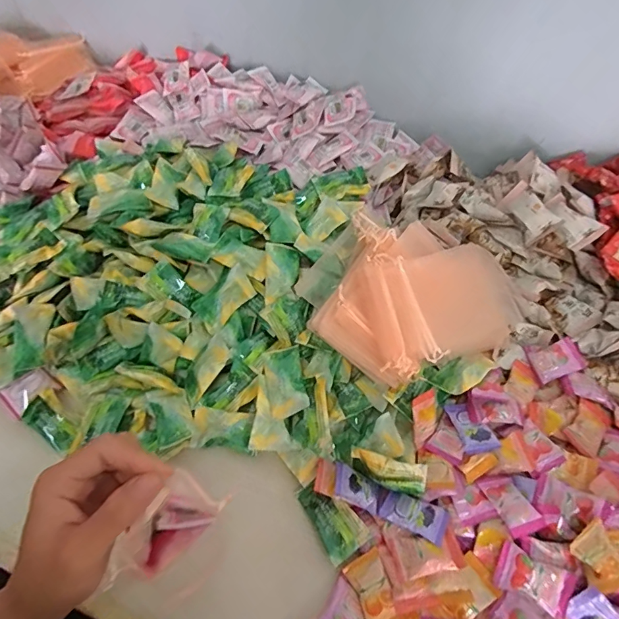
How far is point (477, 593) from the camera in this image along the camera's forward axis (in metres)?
0.335

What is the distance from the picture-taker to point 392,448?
40.4 cm

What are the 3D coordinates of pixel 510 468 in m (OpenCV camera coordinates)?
(0.187, 0.148, 0.388)

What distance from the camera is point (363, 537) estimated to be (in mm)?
370

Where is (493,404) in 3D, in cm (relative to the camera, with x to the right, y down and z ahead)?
(18.1, 9.3, 41.0)

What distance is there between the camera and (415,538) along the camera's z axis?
35.9 cm

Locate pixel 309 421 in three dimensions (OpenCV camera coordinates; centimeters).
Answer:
(0.0, 10.6, 39.7)

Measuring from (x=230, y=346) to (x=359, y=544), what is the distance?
22.3 cm

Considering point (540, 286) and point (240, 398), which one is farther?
point (540, 286)

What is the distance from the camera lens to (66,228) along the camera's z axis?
497 mm

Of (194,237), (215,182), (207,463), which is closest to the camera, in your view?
(207,463)

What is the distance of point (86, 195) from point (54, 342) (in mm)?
192

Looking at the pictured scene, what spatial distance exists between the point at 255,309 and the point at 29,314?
24.2 centimetres

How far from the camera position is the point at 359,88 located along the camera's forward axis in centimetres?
63.6

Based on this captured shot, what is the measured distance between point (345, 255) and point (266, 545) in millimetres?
310

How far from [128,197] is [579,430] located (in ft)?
1.749

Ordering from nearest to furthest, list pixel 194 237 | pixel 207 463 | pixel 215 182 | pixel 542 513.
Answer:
pixel 542 513
pixel 207 463
pixel 194 237
pixel 215 182

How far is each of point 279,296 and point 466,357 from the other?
0.697ft

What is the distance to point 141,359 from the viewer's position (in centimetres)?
45.8

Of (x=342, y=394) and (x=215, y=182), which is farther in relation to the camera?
(x=215, y=182)

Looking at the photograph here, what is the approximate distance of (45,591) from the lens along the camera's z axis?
234 millimetres

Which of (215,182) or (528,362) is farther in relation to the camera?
(215,182)

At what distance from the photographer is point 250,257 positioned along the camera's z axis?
17.86 inches
